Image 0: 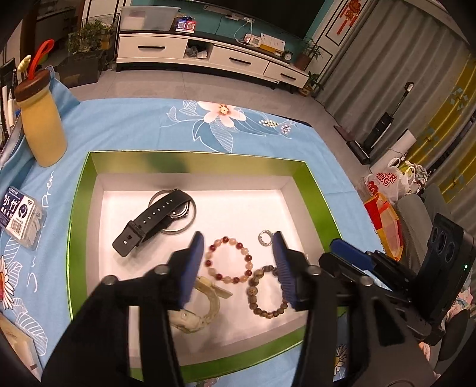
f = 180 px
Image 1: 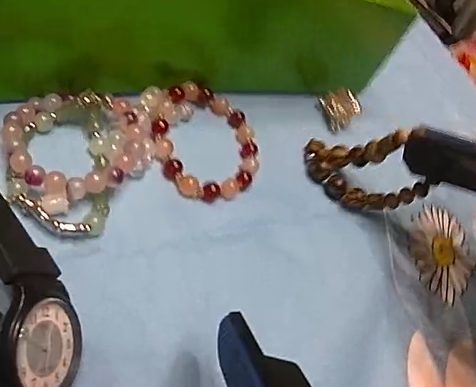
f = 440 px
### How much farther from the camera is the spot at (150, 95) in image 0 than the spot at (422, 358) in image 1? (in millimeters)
857 millimeters

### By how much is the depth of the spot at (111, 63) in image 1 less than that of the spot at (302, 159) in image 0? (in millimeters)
215 millimeters

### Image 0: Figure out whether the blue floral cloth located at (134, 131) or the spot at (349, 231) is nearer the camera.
the blue floral cloth located at (134, 131)

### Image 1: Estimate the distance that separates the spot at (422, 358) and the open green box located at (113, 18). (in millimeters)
about 200 millimeters

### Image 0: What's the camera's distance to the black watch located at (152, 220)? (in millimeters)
about 155 millimeters

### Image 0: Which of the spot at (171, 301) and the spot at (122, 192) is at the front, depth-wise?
the spot at (171, 301)

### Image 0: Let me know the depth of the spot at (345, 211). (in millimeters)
about 342 millimeters

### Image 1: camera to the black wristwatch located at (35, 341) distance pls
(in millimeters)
about 96 millimeters

